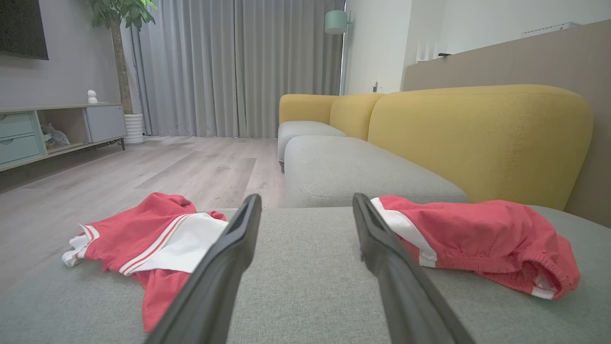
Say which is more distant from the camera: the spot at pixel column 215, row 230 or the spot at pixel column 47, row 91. the spot at pixel column 47, row 91
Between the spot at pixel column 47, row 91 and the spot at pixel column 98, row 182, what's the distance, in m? 1.18 m
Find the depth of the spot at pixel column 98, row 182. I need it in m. 1.58 m
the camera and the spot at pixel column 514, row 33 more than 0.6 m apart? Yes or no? yes
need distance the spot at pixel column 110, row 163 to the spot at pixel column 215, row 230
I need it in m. 2.36 m
